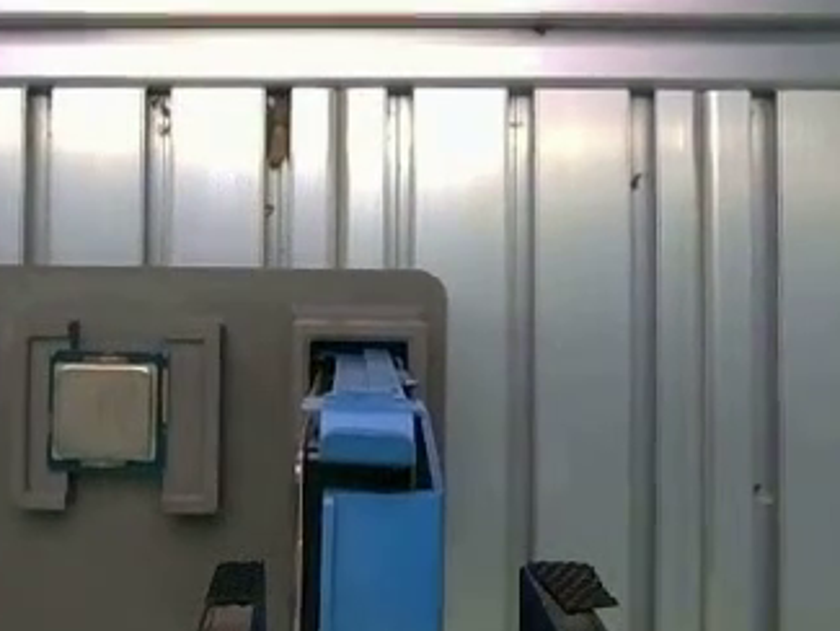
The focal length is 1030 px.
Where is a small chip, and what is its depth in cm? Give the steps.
Pixel: (107, 402)
Edges: (53, 411), (159, 415)
Size in the image = √((159 - 53)² + (415 - 411)²) = 106 px
Actual size ≈ 3.3 cm
Distance from the camera = focal length · actual size / size in the image = 1030 · 3.3 / 106 = 32.1 cm
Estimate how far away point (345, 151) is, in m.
0.339
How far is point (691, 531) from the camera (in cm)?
33.2
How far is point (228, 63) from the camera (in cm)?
34.1
